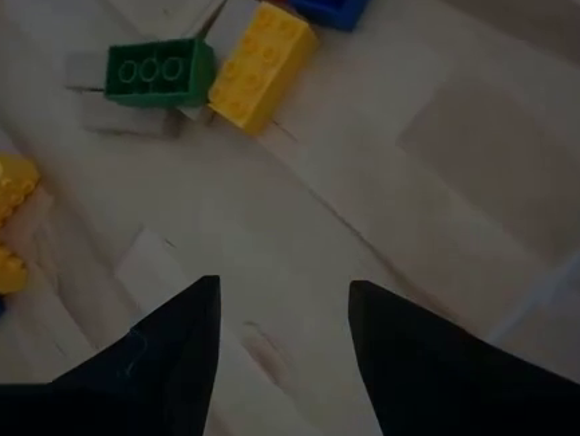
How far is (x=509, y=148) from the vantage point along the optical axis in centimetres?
20.8

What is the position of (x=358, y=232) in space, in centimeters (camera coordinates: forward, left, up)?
(23.0, -3.5, -0.8)

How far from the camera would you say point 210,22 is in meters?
0.26

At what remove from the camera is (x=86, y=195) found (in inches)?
11.82

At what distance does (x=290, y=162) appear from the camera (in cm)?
24.6

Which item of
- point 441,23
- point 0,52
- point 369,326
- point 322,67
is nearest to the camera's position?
point 369,326

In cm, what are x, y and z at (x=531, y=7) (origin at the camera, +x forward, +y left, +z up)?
(20.9, -11.0, 9.6)

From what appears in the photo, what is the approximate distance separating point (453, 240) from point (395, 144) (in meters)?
0.06

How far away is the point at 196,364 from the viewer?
76mm

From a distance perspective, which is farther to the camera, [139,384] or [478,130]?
[478,130]

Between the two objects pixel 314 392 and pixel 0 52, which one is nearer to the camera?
pixel 314 392

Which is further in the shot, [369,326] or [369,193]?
[369,193]

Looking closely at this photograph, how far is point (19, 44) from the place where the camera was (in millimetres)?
336

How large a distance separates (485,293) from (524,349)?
0.03 metres

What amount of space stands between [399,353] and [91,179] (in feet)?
0.91

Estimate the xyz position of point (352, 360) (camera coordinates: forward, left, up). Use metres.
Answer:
(0.228, -0.032, -0.073)

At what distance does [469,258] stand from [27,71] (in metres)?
0.35

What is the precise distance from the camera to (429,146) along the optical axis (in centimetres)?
22.1

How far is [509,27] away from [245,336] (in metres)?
0.21

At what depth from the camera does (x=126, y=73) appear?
0.822 ft

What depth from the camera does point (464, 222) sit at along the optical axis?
21.3cm

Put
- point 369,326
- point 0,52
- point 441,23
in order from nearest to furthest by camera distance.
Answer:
point 369,326 → point 441,23 → point 0,52

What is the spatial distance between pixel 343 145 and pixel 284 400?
142 millimetres
